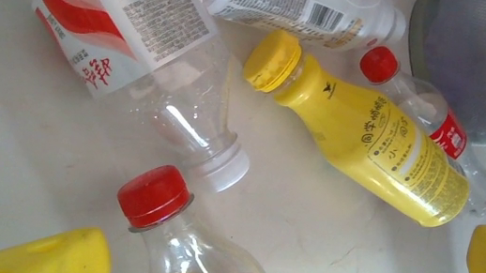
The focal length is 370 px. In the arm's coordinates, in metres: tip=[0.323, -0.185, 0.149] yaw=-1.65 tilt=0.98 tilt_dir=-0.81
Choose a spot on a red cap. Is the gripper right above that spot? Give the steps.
Red cap: at (157, 193)
Going straight down, the gripper lands at: (135, 223)
Offset right in the picture ≈ 0.006 m
Offset up in the picture ≈ 0.013 m
Picture right, in the arm's axes = (cos(yaw), sin(yaw)) = (cos(-1.65), sin(-1.65)) = (-0.079, -0.997)
Picture up, in the arm's axes = (-sin(yaw), cos(yaw)) = (0.997, -0.079)
Move = offset right × picture right + offset up × picture up = 0.006 × (-0.079, -0.997) + 0.013 × (0.997, -0.079) = (0.012, -0.007) m
Goal = tip + move = (0.323, -0.185) + (0.012, -0.007) = (0.335, -0.192) m
Distance to move = √(0.012² + (-0.007)²) = 0.014 m
Lined up (within 0.02 m)? 0.014 < 0.02, so yes
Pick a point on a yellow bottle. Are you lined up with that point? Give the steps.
Yellow bottle: at (363, 134)
Going straight down, the gripper lands at: (135, 223)
Offset right in the picture ≈ 0.146 m
Offset up in the picture ≈ 0.050 m
Picture right, in the arm's axes = (cos(yaw), sin(yaw)) = (cos(-1.65), sin(-1.65)) = (-0.079, -0.997)
Picture up, in the arm's axes = (-sin(yaw), cos(yaw)) = (0.997, -0.079)
Move = offset right × picture right + offset up × picture up = 0.146 × (-0.079, -0.997) + 0.050 × (0.997, -0.079) = (0.038, -0.150) m
Goal = tip + move = (0.323, -0.185) + (0.038, -0.150) = (0.361, -0.335) m
Distance to move = √(0.038² + (-0.150)²) = 0.155 m
Lined up (within 0.02 m)? 0.155 ≥ 0.02, so no
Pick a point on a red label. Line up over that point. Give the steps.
Red label: at (451, 137)
Going straight down, the gripper lands at: (135, 223)
Offset right in the picture ≈ 0.277 m
Offset up in the picture ≈ 0.058 m
Picture right, in the arm's axes = (cos(yaw), sin(yaw)) = (cos(-1.65), sin(-1.65)) = (-0.079, -0.997)
Picture up, in the arm's axes = (-sin(yaw), cos(yaw)) = (0.997, -0.079)
Move = offset right × picture right + offset up × picture up = 0.277 × (-0.079, -0.997) + 0.058 × (0.997, -0.079) = (0.036, -0.281) m
Goal = tip + move = (0.323, -0.185) + (0.036, -0.281) = (0.359, -0.466) m
Distance to move = √(0.036² + (-0.281)²) = 0.283 m
Lined up to begin with (within 0.02 m)? 0.283 ≥ 0.02, so no
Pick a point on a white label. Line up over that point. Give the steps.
White label: at (122, 15)
Going straight down, the gripper lands at: (135, 223)
Offset right in the picture ≈ -0.021 m
Offset up in the picture ≈ 0.083 m
Picture right, in the arm's axes = (cos(yaw), sin(yaw)) = (cos(-1.65), sin(-1.65)) = (-0.079, -0.997)
Picture up, in the arm's axes = (-sin(yaw), cos(yaw)) = (0.997, -0.079)
Move = offset right × picture right + offset up × picture up = -0.021 × (-0.079, -0.997) + 0.083 × (0.997, -0.079) = (0.084, 0.014) m
Goal = tip + move = (0.323, -0.185) + (0.084, 0.014) = (0.407, -0.171) m
Distance to move = √(0.084² + 0.014²) = 0.085 m
Lined up to begin with (within 0.02 m)? 0.085 ≥ 0.02, so no
